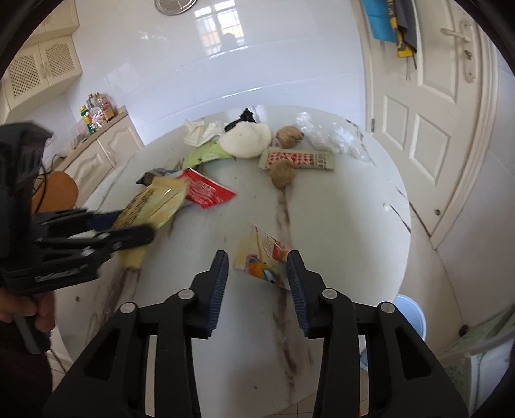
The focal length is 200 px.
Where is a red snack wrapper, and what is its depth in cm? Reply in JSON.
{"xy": [206, 193], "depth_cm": 20.1}
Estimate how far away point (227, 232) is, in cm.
17.1
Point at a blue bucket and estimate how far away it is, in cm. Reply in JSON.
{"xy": [405, 304], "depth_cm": 42.2}
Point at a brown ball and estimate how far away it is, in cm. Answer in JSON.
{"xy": [288, 135], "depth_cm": 23.3}
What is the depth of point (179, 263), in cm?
15.8
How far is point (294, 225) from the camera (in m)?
0.159
